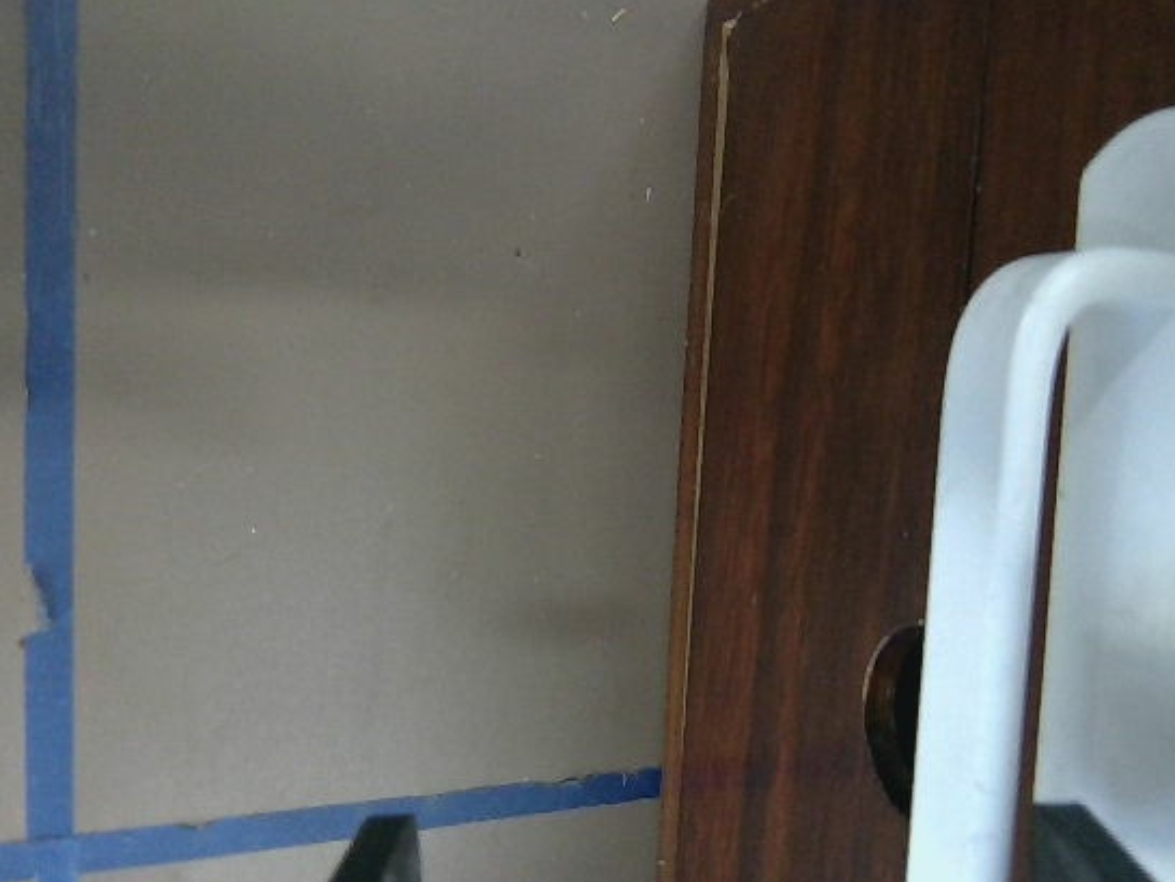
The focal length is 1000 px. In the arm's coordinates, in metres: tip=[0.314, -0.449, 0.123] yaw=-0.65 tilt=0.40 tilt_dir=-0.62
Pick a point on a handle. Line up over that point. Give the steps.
Handle: at (1148, 302)
Spot straight below the gripper: (506, 642)
Offset right in the picture: about 0.048 m
Offset up in the picture: about 0.082 m
Picture right, in the arm's axes = (cos(yaw), sin(yaw)) = (cos(-0.65), sin(-0.65)) = (0.796, -0.605)
Picture up, in the arm's axes = (-sin(yaw), cos(yaw)) = (0.605, 0.796)
Move = offset right * picture right + offset up * picture up = 0.048 * (0.796, -0.605) + 0.082 * (0.605, 0.796) = (0.088, 0.036) m
New position = tip + move = (0.314, -0.449) + (0.088, 0.036) = (0.402, -0.413) m
Distance to move = sqrt(0.088^2 + 0.036^2) = 0.095 m
Already lined up (within 0.02 m)? 0.095 >= 0.02, so no
